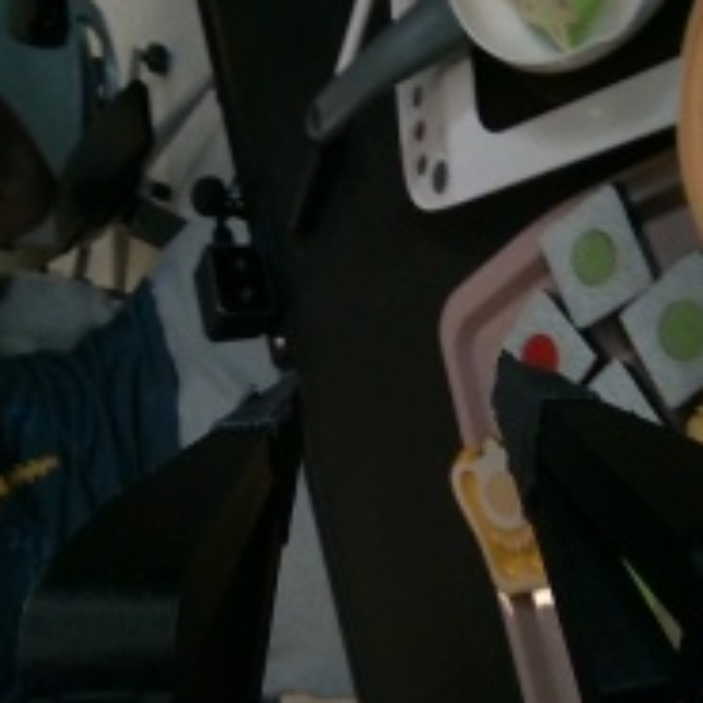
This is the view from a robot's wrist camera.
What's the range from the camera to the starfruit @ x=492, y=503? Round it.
29cm
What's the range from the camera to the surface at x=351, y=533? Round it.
38cm
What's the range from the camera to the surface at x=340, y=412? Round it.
40cm
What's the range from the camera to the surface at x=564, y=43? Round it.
25cm
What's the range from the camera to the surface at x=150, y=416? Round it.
69cm
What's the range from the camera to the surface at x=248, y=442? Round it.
11cm
